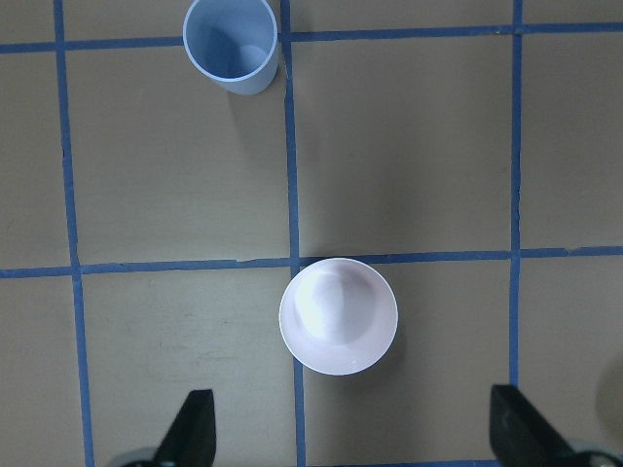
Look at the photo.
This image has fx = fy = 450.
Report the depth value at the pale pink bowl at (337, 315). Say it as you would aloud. Forty-nine centimetres
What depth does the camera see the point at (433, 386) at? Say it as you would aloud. Fifty centimetres
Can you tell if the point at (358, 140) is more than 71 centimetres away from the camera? No
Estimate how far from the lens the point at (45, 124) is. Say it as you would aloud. Forty-eight centimetres
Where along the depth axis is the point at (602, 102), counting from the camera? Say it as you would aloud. Forty-eight centimetres
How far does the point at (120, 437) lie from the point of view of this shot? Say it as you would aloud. Fifty-one centimetres
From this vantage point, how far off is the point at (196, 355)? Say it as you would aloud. Fifty centimetres
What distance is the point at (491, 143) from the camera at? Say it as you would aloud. Forty-eight centimetres
